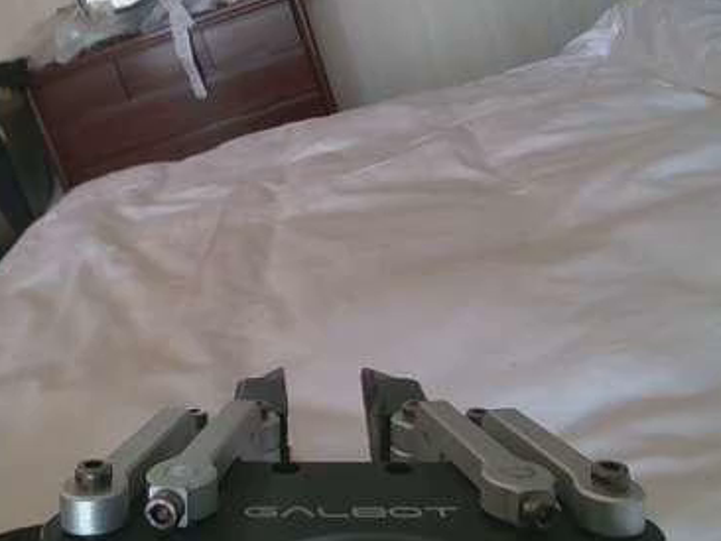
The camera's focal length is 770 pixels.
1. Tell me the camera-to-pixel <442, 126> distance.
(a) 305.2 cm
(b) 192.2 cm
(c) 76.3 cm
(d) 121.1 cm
(d)
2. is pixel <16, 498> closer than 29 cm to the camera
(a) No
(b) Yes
(a)
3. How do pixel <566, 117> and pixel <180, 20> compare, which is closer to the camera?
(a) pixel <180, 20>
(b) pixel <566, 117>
(b)
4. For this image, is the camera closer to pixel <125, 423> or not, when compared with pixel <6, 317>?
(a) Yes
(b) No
(a)
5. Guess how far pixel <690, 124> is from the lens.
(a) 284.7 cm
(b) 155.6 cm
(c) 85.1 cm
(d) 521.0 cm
(c)
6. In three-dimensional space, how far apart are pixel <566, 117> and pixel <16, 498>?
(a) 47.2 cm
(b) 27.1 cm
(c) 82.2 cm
(c)
